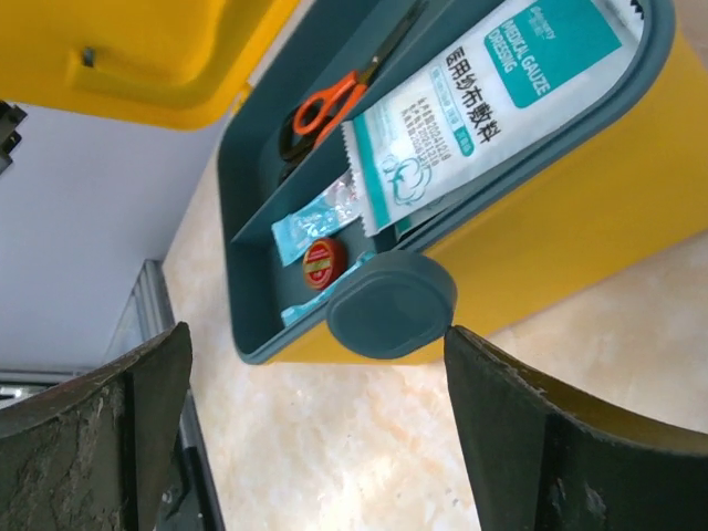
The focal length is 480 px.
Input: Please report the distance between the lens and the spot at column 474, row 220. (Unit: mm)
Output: around 153 mm
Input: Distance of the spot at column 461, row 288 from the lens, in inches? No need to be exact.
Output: around 8 in
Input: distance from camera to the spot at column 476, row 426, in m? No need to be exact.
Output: around 0.12 m
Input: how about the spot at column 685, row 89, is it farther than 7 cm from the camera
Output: yes
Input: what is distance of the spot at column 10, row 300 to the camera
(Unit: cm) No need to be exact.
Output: around 73 cm
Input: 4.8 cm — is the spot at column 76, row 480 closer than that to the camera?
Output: no
